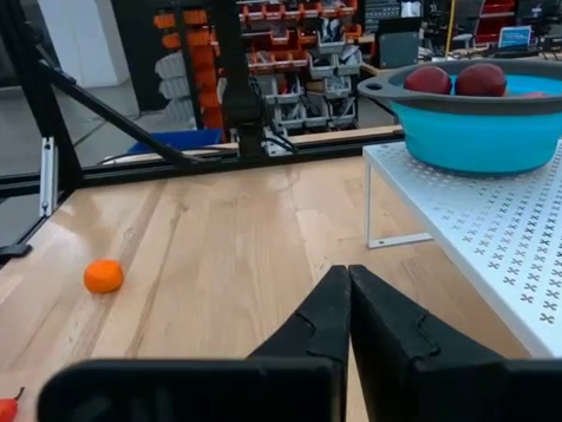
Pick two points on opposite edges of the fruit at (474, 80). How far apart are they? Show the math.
Real size ≈ 4.5 cm
Opposite edges: (456, 80), (505, 80)
Size in the image = 505 − 456 = 49 px
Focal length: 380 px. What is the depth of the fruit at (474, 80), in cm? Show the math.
Distance from the camera = focal length × real size ÷ size in the image = 380 × 4.5 ÷ 49 = 34.9 cm
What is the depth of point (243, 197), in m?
0.677
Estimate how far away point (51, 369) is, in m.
0.366
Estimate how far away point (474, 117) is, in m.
0.303
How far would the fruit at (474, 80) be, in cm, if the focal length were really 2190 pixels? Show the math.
Distance from the camera = focal length × real size ÷ size in the image = 2190 × 4.5 ÷ 49 = 201.1 cm
